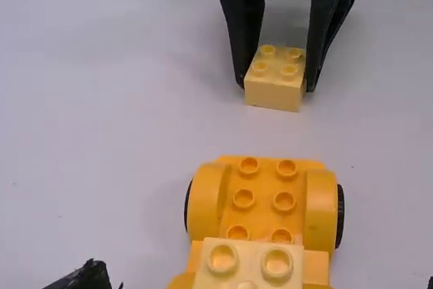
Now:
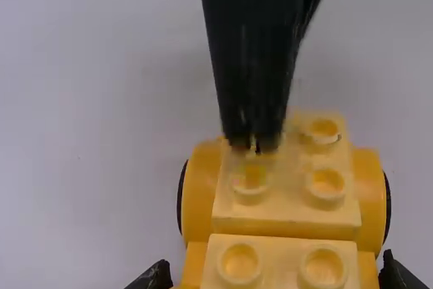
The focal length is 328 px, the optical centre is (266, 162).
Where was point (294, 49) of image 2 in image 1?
on the gripper
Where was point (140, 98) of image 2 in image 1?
[172, 111]
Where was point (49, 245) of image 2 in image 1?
[101, 226]
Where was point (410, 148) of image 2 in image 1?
[392, 167]
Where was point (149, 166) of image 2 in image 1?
[177, 169]
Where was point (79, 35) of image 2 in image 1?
[124, 52]
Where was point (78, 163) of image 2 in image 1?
[122, 164]
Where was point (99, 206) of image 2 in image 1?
[137, 199]
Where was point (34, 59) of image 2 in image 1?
[88, 72]
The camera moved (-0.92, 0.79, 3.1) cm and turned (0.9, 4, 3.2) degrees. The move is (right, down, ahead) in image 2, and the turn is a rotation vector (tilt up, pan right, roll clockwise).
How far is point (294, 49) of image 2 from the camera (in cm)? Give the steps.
In image 1: it moves with the camera, so can't triangulate
Depth by eye ≈ 6.1 cm
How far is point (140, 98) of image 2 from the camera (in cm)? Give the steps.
In image 1: (172, 111)
Lens distortion: small
Corrected for the turn = (172, 111) rotated by (-0.9, -4, -3.2) degrees = (144, 121)
Disparity in y = 121 - 98 = 23 px
Pixels from centre = 121 - 162 = -41 px
Depth = (focal length * move down - pixels from centre * move ahead) / disparity = (328 * 0.79 - (-41) * 3.1) / 23 = (259.12 - (-127.1)) / 23 = 386.22 / 23 = 16.8 cm
